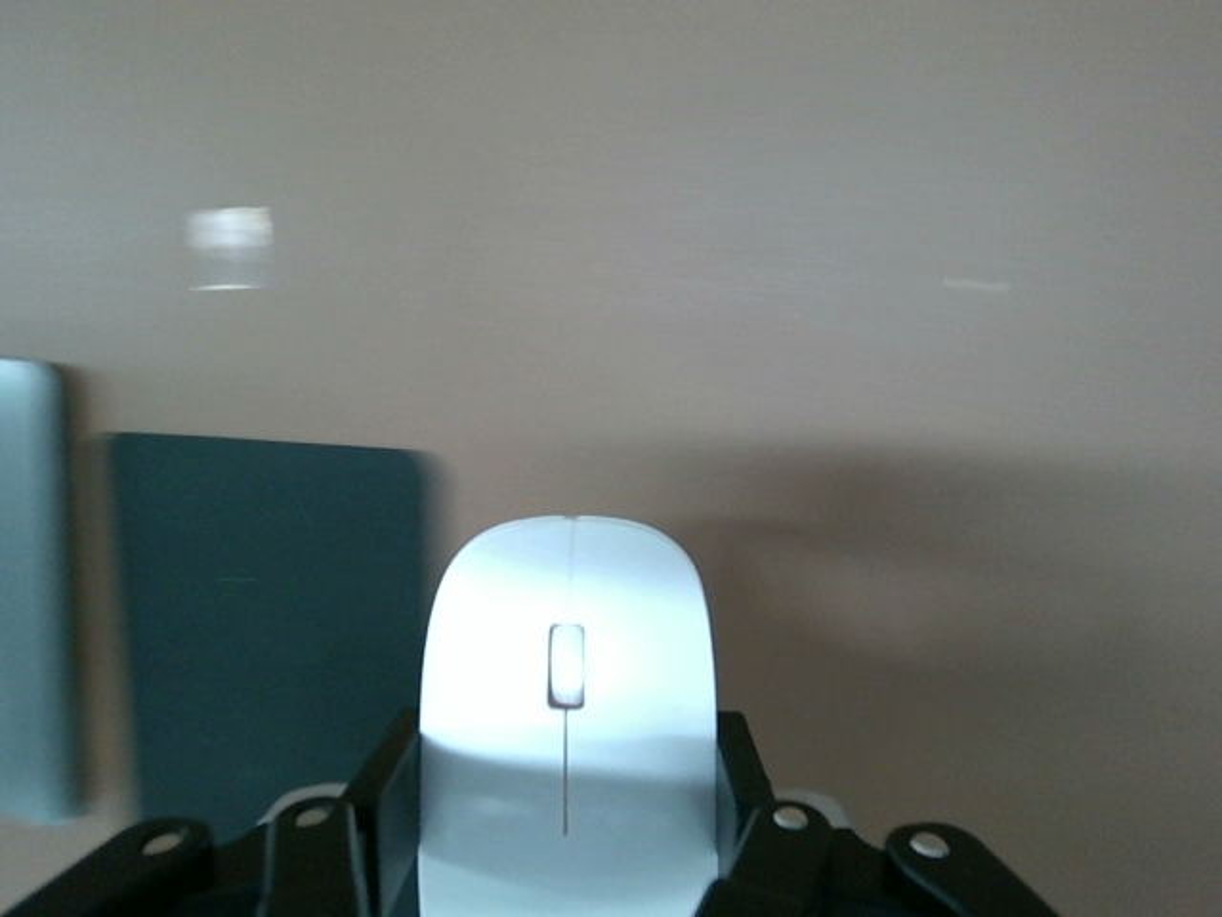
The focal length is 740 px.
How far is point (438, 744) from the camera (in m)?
0.136
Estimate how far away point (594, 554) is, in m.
0.144
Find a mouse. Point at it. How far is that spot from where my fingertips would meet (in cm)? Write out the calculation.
Where the fingertips would meet: pixel (570, 746), depth ≈ 16.4 cm
Mouse: pixel (569, 682), depth ≈ 13.6 cm
Forward = object depth - fingertip depth = 13.6 - 16.4 = -2.8 cm
Right of the fingertips ≈ 0.2 cm
Down from the fingertips ≈ -2.3 cm
Total distance = √(forward² + right² + down²) = √((-2.8)² + 0.2² + (-2.3)²) = 3.6 cm
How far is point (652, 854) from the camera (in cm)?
13.2
